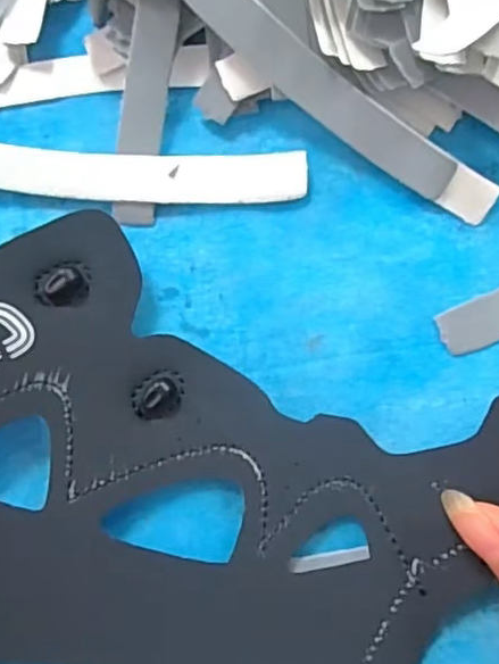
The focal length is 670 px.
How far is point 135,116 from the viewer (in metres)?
0.204

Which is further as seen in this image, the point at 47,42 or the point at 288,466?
the point at 47,42

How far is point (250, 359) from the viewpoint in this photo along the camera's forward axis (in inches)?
8.03

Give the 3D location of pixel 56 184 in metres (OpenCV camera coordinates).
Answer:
(-0.059, -0.045, 0.205)

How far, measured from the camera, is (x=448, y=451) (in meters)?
0.182

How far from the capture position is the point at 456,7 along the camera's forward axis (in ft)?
0.589

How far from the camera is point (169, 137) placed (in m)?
0.212

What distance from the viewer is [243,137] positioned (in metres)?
0.213

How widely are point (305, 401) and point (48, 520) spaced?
0.267 ft

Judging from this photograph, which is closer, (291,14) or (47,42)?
(291,14)

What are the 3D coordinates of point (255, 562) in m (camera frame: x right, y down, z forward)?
(0.001, 0.065, 0.188)

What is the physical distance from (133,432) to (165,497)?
2.1 centimetres

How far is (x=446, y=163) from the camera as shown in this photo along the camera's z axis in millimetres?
201

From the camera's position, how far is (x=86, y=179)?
8.07 inches

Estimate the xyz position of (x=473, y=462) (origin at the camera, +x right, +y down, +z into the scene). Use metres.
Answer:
(0.058, 0.034, 0.179)

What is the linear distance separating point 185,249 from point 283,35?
0.219 ft

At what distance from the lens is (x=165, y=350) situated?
19.6 cm

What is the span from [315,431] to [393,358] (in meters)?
0.032

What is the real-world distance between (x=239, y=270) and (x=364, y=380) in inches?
1.97

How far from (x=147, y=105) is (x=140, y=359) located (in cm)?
7.7

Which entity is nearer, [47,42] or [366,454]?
[366,454]
